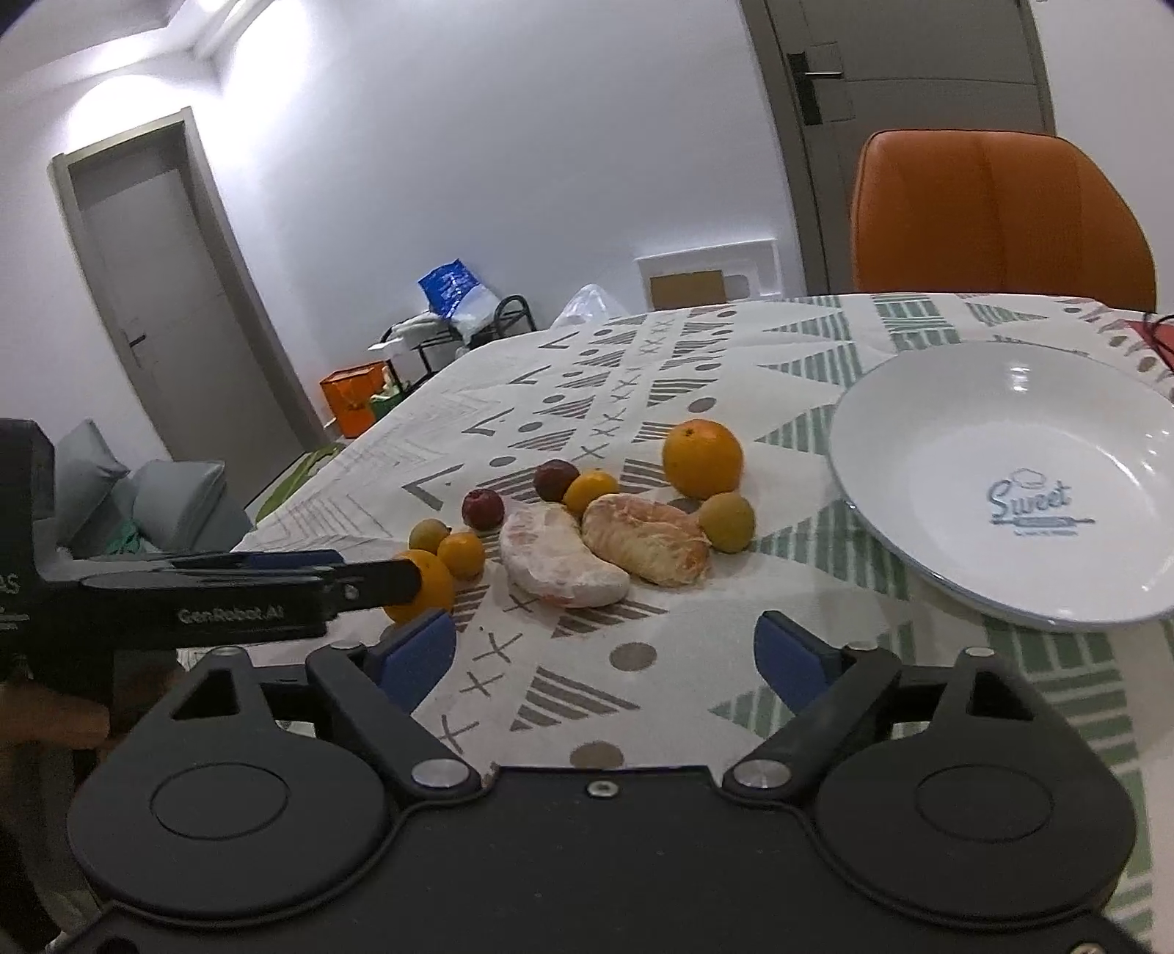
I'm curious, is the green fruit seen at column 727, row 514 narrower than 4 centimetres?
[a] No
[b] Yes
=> b
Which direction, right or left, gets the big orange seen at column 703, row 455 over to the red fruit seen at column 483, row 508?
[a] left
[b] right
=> a
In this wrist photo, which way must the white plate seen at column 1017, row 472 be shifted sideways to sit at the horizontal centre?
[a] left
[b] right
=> a
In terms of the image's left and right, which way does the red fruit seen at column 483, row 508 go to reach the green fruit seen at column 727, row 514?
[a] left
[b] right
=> b
